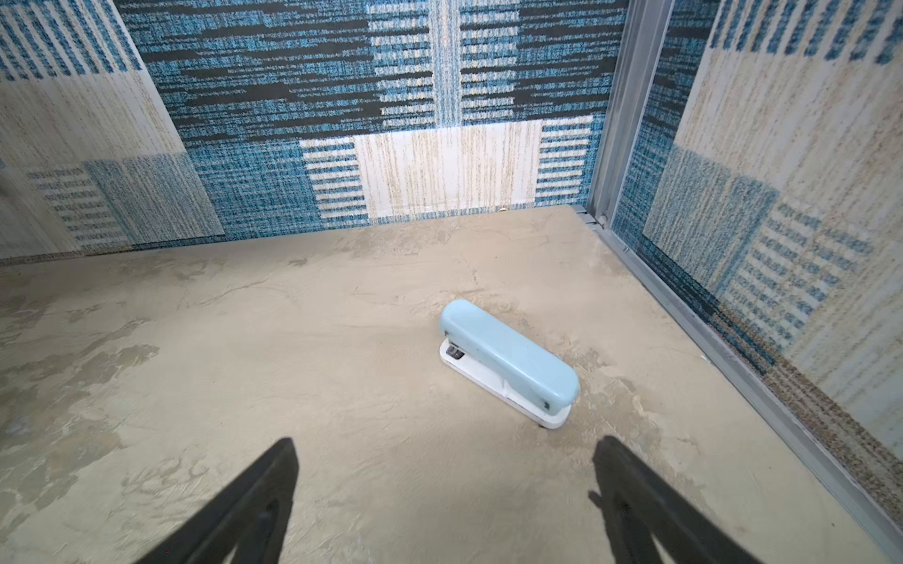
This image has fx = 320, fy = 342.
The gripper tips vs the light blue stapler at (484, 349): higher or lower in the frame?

lower

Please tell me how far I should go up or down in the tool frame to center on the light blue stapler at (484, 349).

down by 5.0 cm

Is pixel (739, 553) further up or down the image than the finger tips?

down

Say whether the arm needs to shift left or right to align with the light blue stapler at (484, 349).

right

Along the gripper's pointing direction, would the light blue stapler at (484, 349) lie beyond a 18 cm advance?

no

